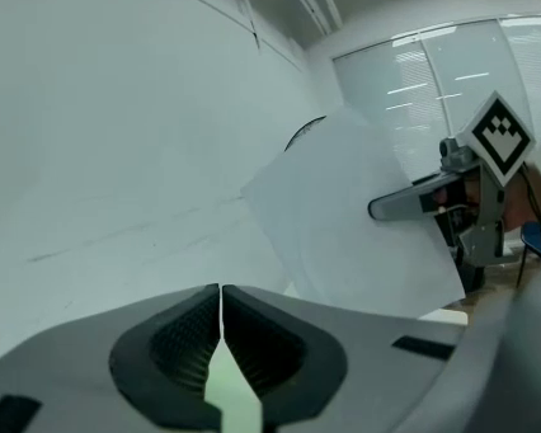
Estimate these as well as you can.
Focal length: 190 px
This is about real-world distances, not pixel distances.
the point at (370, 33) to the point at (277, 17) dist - 106.7 centimetres.
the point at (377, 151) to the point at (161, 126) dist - 58.1 centimetres.
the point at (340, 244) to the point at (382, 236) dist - 5.3 centimetres.
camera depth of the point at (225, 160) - 74.8 centimetres.
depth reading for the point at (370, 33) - 156.4 centimetres.
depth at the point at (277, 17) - 145.2 centimetres.
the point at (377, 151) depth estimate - 23.2 centimetres.
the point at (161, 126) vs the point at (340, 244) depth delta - 23.5 centimetres.
